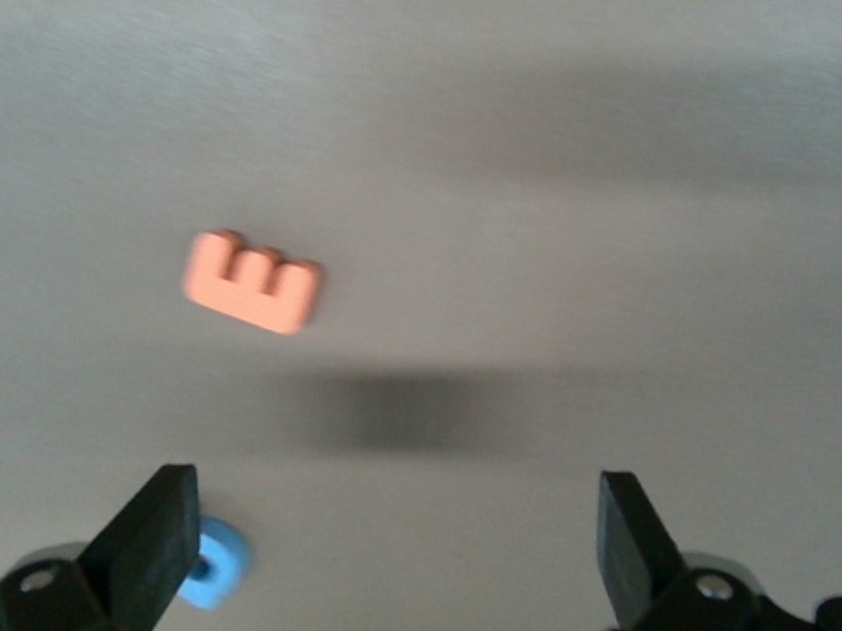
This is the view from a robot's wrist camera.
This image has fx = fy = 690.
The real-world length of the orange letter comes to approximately 3.6 cm.
